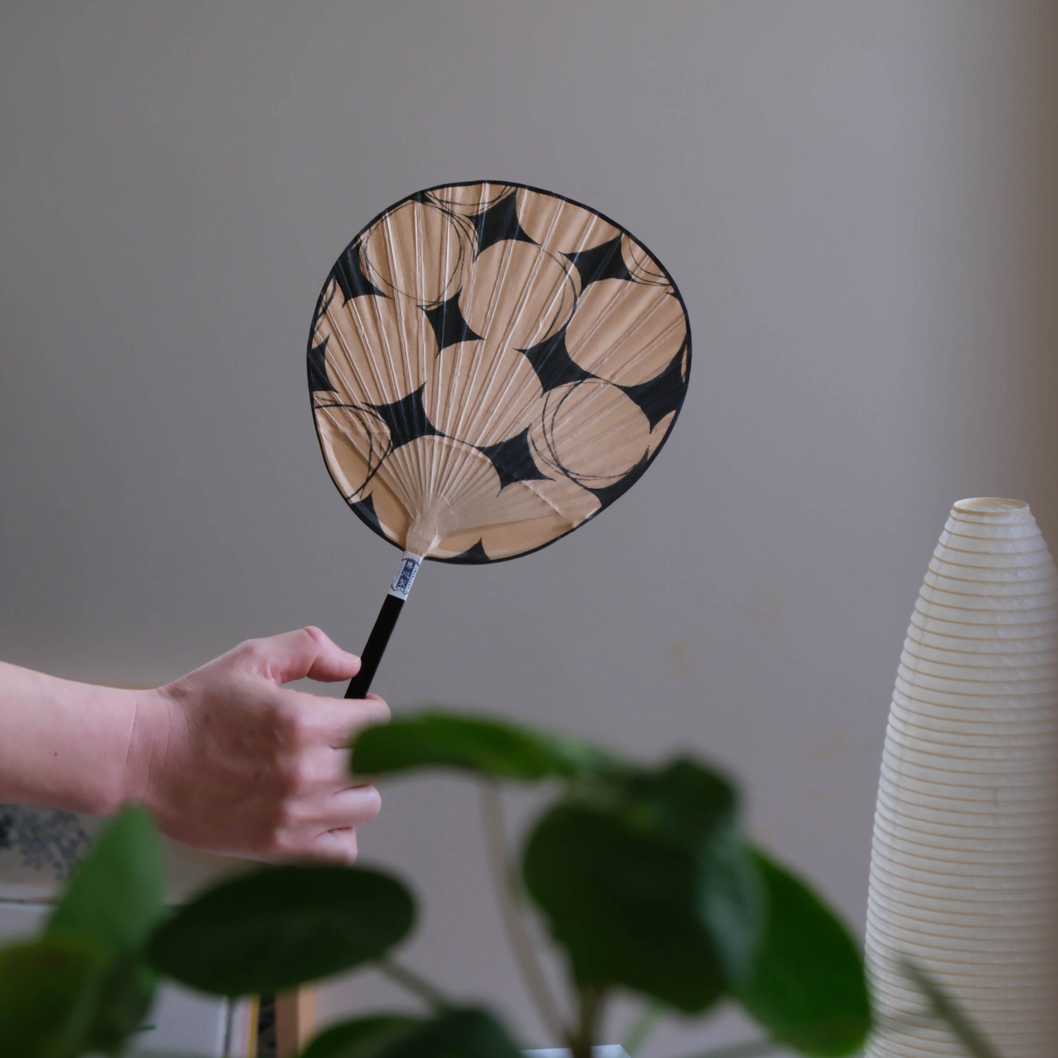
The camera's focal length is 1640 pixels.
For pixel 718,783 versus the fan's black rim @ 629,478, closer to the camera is pixel 718,783.
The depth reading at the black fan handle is 88.8 cm.
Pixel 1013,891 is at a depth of 87.1 cm.
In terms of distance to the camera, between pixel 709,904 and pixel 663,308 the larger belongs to pixel 663,308.
